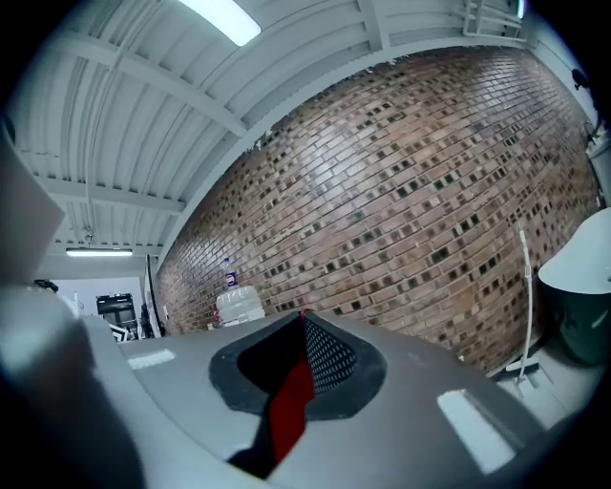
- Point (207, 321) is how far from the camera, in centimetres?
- Approx. 132.8 centimetres
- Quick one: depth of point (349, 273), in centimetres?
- Approx. 73.0 centimetres
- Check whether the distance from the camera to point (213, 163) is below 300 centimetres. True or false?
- True
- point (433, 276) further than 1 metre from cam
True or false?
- False
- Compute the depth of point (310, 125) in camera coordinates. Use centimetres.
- Approx. 87.2 centimetres
